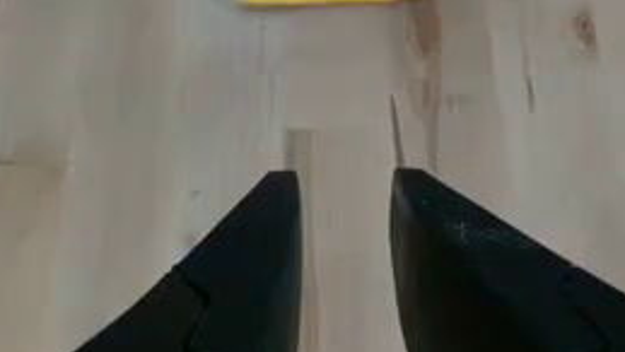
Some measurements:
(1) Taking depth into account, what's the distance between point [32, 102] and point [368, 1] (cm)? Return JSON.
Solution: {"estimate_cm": 14.9}
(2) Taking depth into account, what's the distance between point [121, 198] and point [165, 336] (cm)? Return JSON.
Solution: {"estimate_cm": 24.9}
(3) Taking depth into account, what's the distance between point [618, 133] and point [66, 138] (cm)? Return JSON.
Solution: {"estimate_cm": 21.9}
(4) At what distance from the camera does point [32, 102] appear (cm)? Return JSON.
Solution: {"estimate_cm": 32.4}
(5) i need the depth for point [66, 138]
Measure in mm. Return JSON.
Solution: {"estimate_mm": 317}
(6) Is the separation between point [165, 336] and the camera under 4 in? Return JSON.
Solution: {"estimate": true}
